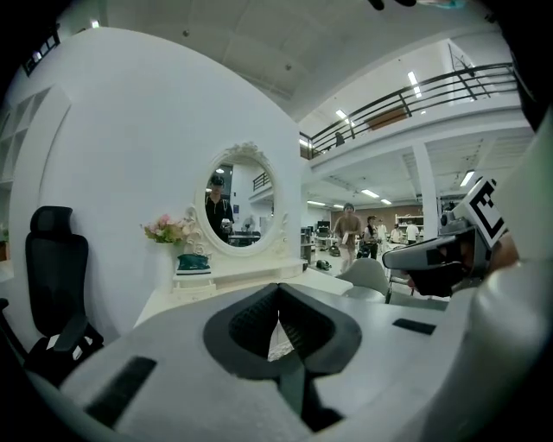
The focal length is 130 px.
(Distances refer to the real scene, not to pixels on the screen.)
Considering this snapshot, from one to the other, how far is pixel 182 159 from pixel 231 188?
326mm

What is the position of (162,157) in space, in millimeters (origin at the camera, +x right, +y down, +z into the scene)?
(-608, -338, 528)

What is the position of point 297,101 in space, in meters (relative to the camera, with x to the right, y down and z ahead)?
(0.688, -3.869, 3.338)

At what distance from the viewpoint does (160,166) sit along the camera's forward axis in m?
0.524

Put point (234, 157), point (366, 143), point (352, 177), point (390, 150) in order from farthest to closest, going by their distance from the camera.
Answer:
1. point (352, 177)
2. point (366, 143)
3. point (390, 150)
4. point (234, 157)

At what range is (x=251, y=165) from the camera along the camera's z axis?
84.7 centimetres

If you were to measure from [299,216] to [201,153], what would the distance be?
0.803 meters

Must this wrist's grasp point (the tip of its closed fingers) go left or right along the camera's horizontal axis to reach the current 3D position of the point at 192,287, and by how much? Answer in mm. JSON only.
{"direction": "left", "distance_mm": 383}

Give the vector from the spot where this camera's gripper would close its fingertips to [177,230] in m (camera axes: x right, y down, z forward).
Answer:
(-0.438, -0.011, 0.378)

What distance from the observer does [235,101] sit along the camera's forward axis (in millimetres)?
746

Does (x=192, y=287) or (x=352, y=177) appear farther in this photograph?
(x=352, y=177)

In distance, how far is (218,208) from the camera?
72.3 cm

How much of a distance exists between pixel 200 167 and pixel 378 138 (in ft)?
9.076

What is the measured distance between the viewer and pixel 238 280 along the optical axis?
65.7 cm

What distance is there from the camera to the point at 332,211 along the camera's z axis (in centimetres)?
507.0

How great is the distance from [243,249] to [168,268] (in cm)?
40.3

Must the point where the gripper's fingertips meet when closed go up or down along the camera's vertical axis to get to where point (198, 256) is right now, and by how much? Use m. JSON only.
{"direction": "down", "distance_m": 0.129}

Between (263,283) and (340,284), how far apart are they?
17.56 inches

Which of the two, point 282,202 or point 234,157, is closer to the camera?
point 234,157

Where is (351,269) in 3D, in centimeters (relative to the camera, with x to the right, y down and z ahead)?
(74.1, 49.2, 114.6)

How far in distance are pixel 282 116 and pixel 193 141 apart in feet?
2.664

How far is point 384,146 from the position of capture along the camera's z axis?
5.621ft

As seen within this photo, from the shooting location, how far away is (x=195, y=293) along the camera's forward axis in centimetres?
43.6

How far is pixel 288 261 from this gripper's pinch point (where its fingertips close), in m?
0.794

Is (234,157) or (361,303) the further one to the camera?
(234,157)

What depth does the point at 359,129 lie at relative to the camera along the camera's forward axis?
100.38 inches

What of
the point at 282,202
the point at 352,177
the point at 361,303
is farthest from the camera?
the point at 352,177
